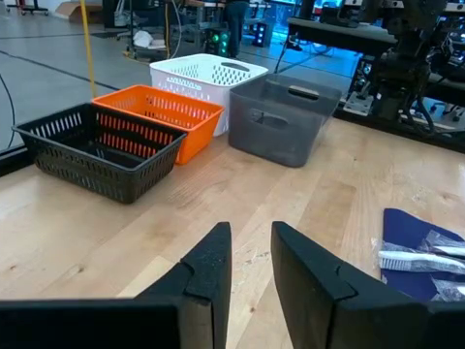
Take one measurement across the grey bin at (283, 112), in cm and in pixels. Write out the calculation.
Real size ≈ 12.5 cm
Opposite edges: (230, 106), (320, 129)
Size in pixels = sqrt((320 - 230)^2 + (129 - 106)^2) = 93 px
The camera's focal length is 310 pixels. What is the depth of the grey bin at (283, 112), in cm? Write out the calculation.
Distance = focal length * real size / size in pixels = 310 * 12.5 / 93 = 41.7 cm
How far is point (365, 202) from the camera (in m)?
0.391
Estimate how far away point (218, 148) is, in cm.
46.4
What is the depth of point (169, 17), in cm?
423.0
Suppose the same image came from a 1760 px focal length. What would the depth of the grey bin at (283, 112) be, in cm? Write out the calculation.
Distance = focal length * real size / size in pixels = 1760 * 12.5 / 93 = 236.6 cm
